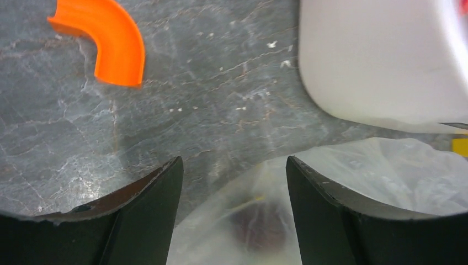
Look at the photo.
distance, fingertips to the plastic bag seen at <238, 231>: 101 mm.
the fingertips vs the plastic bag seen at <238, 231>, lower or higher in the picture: Higher.
